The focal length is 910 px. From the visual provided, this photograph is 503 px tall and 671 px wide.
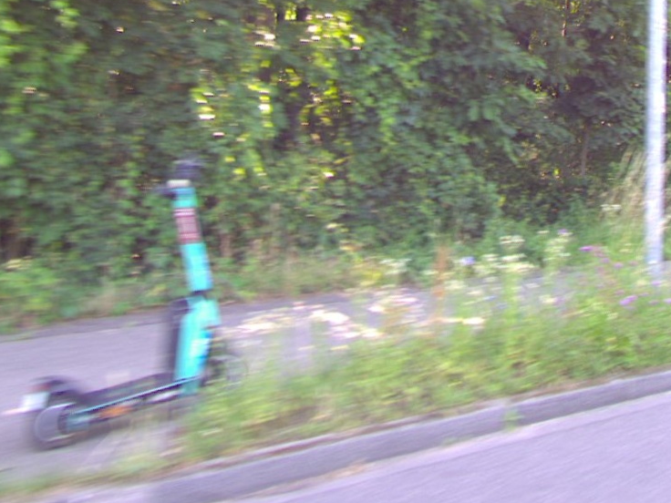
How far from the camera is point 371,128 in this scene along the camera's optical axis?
9.95 m

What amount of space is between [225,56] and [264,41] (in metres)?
0.57

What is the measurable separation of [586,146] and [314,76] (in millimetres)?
5247

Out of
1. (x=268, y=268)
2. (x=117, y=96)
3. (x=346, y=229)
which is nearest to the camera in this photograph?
(x=117, y=96)

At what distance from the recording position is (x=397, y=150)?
32.8 feet

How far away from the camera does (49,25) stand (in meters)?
8.46

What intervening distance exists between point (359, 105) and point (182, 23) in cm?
263

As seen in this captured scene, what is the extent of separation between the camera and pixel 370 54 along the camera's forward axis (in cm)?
950

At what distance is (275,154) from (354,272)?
4.89ft

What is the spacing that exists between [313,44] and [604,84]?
5.02 metres

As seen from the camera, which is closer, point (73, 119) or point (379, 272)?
point (73, 119)

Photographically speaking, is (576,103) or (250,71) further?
(576,103)

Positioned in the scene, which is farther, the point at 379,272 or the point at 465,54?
the point at 465,54

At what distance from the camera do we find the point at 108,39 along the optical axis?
26.9 feet

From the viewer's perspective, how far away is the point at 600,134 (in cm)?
1212

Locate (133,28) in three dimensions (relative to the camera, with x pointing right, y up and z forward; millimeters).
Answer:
(-1827, 1937, 8046)

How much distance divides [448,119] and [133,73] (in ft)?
12.2

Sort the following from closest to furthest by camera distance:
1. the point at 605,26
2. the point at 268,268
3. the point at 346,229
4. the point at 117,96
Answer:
the point at 117,96, the point at 268,268, the point at 346,229, the point at 605,26

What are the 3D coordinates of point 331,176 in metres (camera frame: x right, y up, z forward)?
(-0.04, 0.83, 10.33)

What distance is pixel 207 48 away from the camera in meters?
8.11

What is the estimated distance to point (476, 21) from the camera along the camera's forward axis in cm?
1003

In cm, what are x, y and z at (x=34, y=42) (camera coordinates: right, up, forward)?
(-250, 167, 740)

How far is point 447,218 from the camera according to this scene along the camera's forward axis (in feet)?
34.2
